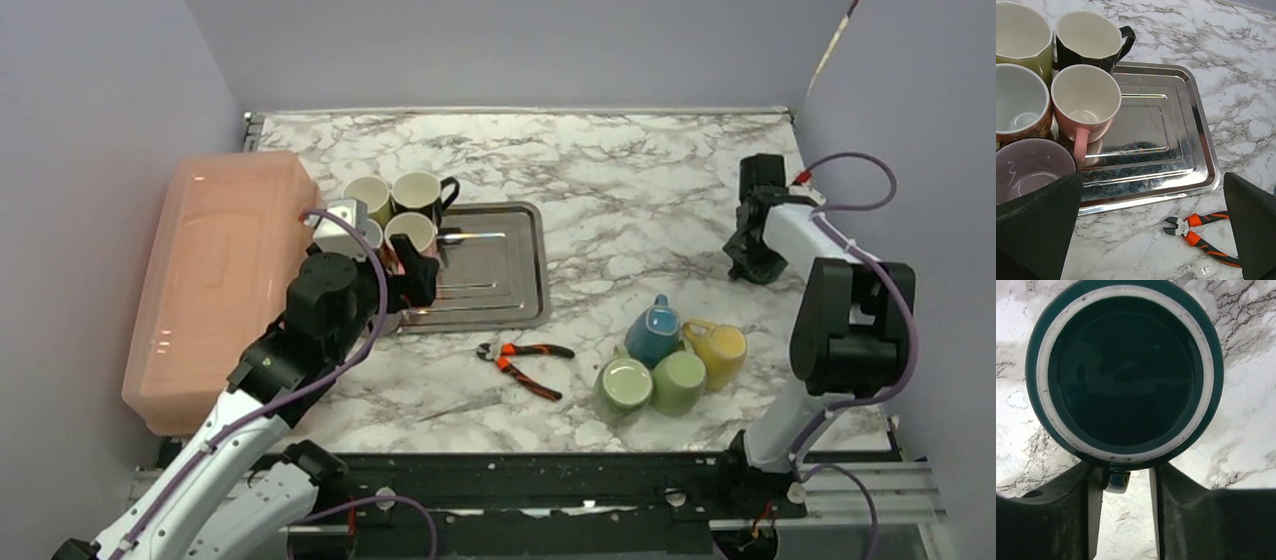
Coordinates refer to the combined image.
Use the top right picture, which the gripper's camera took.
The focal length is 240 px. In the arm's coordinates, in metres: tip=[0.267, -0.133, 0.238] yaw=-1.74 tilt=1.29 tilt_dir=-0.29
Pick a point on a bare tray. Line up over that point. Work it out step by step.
Bare tray: at (1203, 150)
Spot straight below the gripper: (1101, 216)
Error right in the picture: about 0.176 m
Error up in the picture: about 0.126 m
Picture right, in the arm's axes = (cos(yaw), sin(yaw)) = (cos(-1.74), sin(-1.74)) = (-0.168, -0.986)
Picture up, in the arm's axes = (-sin(yaw), cos(yaw)) = (0.986, -0.168)
Move = error right * picture right + error up * picture up = 0.176 * (-0.168, -0.986) + 0.126 * (0.986, -0.168) = (0.095, -0.195) m
New position = tip + move = (0.267, -0.133) + (0.095, -0.195) = (0.362, -0.328) m
Length of the move = sqrt(0.095^2 + (-0.195)^2) = 0.217 m
Lined up before moving (within 0.02 m)? 0.217 >= 0.02, so no
